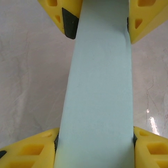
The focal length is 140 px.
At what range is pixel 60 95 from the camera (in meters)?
0.219

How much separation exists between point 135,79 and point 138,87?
15 mm

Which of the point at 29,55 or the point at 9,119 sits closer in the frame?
the point at 9,119

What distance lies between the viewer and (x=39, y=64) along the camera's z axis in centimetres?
25.9

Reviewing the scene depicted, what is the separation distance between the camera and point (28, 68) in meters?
0.254

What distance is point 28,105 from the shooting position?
21.1 centimetres

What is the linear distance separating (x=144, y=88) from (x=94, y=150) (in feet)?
0.597

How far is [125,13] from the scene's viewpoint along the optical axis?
102 mm

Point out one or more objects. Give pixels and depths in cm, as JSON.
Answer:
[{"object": "paper box", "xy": [99, 91], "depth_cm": 7.9}]

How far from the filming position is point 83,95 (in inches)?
3.15

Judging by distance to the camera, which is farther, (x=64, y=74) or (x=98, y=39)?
(x=64, y=74)

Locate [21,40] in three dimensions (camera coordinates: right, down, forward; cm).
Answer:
(-13.2, -9.2, 30.1)

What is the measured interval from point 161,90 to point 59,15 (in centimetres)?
19.3

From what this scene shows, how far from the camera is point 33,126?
0.629ft

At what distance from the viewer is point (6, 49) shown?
11.24 inches

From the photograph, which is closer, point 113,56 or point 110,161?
point 110,161

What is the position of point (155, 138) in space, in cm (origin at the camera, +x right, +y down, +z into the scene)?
(3.8, 2.9, 7.0)

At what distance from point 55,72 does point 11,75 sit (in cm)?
7.5
